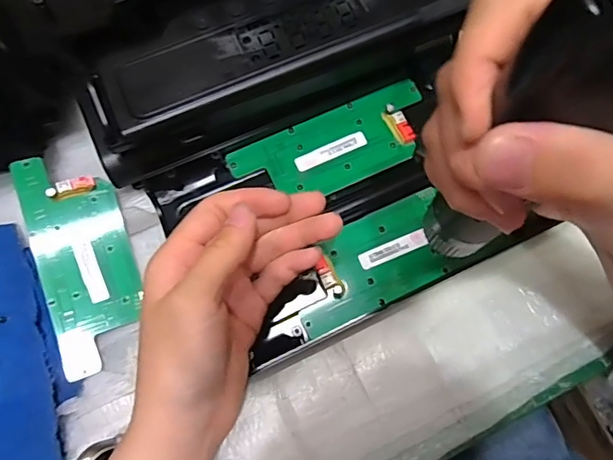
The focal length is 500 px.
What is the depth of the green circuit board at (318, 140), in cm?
33.2
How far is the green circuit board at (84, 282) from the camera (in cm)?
31.0
